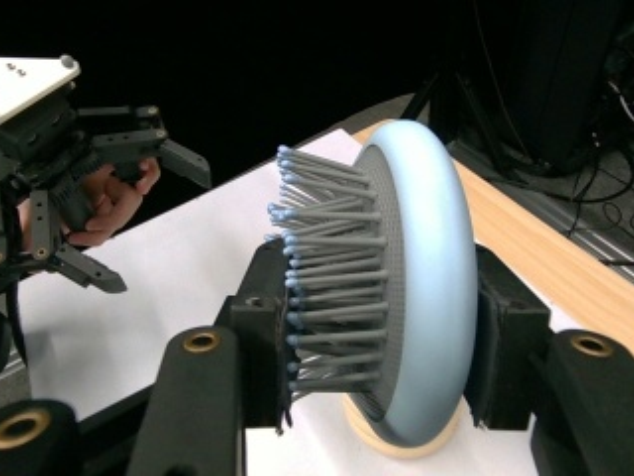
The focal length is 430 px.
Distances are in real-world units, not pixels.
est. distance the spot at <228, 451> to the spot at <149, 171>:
33.0 centimetres.
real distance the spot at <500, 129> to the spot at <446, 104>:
21.1 centimetres.
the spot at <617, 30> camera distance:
112.7 centimetres.
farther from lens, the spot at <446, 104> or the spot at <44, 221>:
The spot at <446, 104>.
